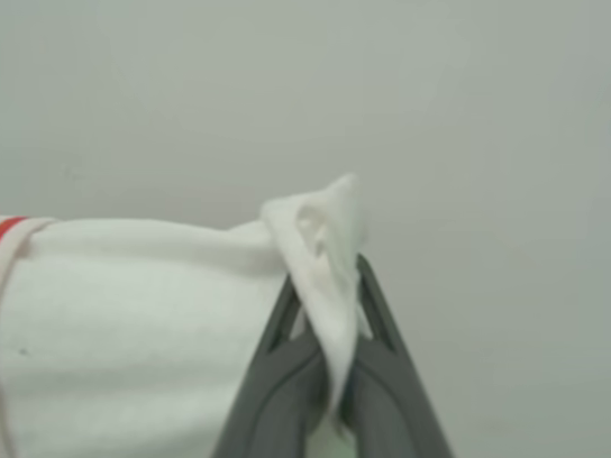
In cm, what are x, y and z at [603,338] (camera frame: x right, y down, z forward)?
(31.0, 11.4, 55.2)

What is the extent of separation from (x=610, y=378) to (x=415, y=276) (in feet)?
0.768

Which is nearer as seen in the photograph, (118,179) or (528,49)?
(528,49)

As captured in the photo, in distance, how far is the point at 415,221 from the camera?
0.567 m

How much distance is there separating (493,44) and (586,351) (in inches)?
13.01

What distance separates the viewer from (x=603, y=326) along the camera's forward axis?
549 mm

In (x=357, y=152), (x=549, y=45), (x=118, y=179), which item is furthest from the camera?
(x=118, y=179)

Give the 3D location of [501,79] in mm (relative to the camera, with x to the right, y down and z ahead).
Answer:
(185, -142, 510)

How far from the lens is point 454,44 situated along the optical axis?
51.3 centimetres

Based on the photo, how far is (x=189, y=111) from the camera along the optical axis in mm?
595

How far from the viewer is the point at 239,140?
0.590 meters

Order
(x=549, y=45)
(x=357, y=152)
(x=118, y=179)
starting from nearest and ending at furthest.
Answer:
1. (x=549, y=45)
2. (x=357, y=152)
3. (x=118, y=179)

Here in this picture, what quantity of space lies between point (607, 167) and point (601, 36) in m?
0.120

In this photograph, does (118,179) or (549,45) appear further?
(118,179)

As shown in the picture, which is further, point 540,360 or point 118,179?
point 118,179

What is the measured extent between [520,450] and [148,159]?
1.769ft

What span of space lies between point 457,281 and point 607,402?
21.1cm

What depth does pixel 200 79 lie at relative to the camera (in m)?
0.582

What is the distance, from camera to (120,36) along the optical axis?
23.27 inches

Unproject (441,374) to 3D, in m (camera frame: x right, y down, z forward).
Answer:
(0.154, 0.164, 0.608)

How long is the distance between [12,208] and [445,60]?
54.3 cm

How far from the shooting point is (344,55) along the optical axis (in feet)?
1.771

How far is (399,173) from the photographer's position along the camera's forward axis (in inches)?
21.93
